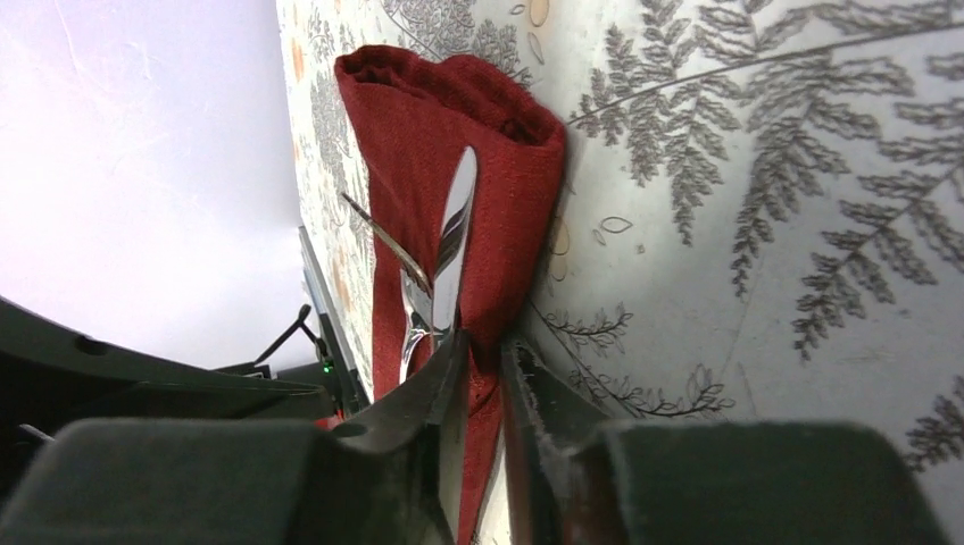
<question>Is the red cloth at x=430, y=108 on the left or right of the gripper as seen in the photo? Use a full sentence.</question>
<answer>From the hand's current position, the red cloth at x=430, y=108 is to the left.</answer>
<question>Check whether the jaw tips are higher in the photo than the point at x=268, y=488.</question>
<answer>Yes.</answer>
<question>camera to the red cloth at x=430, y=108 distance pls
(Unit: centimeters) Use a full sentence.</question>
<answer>The red cloth at x=430, y=108 appears at a camera distance of 12.5 centimeters.</answer>
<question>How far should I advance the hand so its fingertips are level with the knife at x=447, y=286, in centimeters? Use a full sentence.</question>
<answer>The remaining forward travel before the fingers are even with the knife at x=447, y=286 is 0.7 centimeters.</answer>
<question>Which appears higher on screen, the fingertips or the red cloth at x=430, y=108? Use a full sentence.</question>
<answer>The red cloth at x=430, y=108 is higher in the frame.</answer>
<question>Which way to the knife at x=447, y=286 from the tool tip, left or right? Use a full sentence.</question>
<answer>To line up with the knife at x=447, y=286, the gripper must shift left.</answer>
